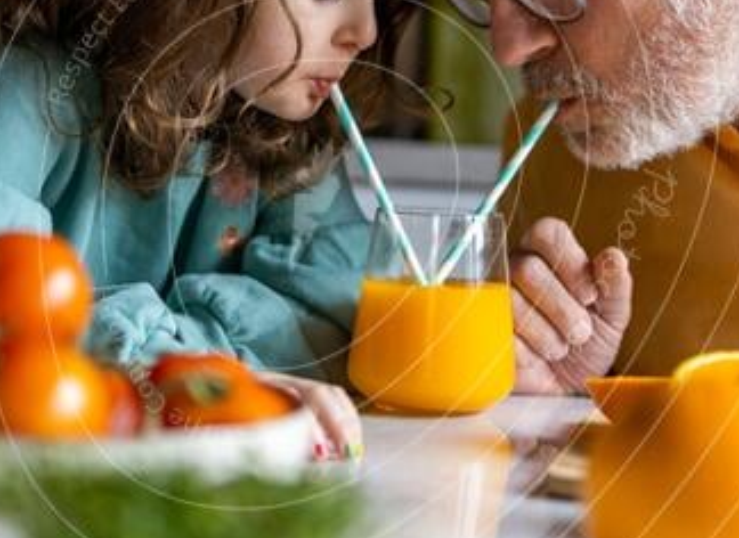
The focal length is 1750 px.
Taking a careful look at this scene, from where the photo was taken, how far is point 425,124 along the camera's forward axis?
1330 mm

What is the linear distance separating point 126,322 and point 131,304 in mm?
89

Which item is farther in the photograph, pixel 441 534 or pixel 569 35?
pixel 569 35

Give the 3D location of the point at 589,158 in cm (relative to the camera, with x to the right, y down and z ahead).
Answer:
(12, -6, 92)

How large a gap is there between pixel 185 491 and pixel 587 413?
42 cm

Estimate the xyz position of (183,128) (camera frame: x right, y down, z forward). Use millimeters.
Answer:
(-98, -74, 919)

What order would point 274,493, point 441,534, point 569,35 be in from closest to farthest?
point 274,493 → point 441,534 → point 569,35

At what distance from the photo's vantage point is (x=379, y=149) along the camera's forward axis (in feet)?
4.50

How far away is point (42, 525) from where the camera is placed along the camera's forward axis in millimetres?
282

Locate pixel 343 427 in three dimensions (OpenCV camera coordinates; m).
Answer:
(-0.01, 0.05, 0.52)

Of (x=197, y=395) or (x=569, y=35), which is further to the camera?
(x=569, y=35)

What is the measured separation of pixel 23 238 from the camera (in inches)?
15.1

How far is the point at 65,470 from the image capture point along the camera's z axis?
0.29 m

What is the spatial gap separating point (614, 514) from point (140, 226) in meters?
0.58

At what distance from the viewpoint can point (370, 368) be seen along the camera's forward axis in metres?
0.69

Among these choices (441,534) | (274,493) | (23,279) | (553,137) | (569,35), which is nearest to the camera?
(274,493)

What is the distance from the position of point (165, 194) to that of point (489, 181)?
42 cm

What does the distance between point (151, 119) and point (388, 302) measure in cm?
27

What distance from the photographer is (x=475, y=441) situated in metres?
0.61

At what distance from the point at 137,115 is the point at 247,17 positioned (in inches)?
4.5

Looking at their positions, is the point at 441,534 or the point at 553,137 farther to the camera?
the point at 553,137

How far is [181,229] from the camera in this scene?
3.15 ft

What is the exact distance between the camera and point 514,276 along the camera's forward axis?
87 centimetres
